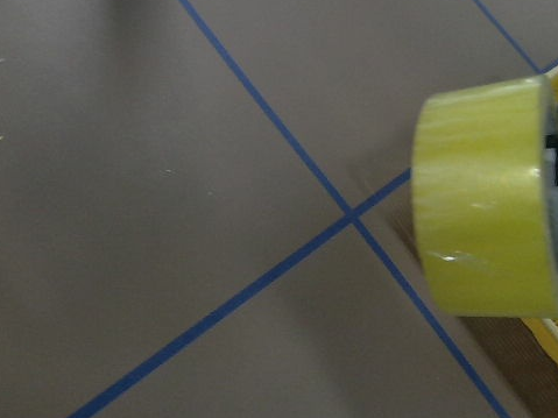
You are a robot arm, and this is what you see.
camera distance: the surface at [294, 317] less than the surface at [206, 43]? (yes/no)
Yes
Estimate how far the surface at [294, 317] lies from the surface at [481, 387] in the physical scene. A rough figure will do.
Approx. 198 millimetres
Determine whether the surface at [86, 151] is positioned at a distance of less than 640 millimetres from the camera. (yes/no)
Yes
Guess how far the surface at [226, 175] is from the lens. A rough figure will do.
Approx. 516 millimetres
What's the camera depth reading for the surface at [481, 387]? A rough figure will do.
Approx. 530 millimetres
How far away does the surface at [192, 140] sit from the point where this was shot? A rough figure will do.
Approx. 517 millimetres
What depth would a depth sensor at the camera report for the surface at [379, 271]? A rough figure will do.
Approx. 537 millimetres
